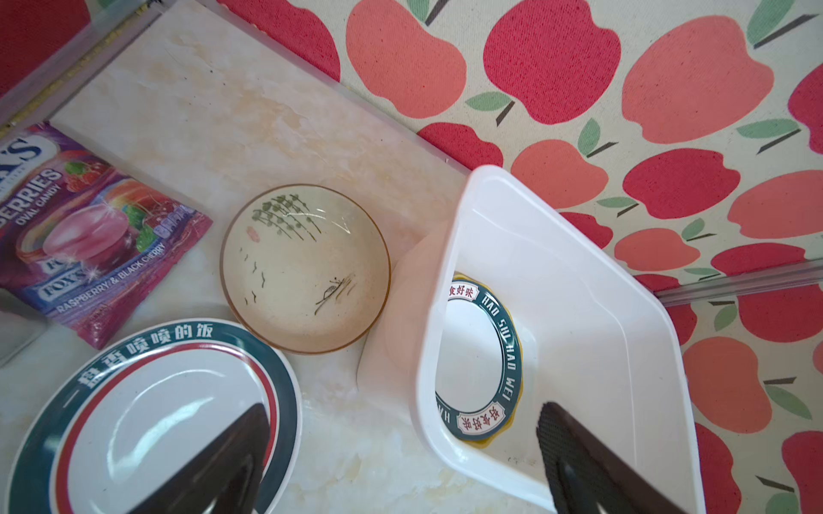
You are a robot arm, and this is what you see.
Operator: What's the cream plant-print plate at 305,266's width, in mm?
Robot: 177 mm.
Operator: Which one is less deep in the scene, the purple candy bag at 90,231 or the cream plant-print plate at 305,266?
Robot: The purple candy bag.
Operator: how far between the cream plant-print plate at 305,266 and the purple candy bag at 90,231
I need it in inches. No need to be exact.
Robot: 7 in.
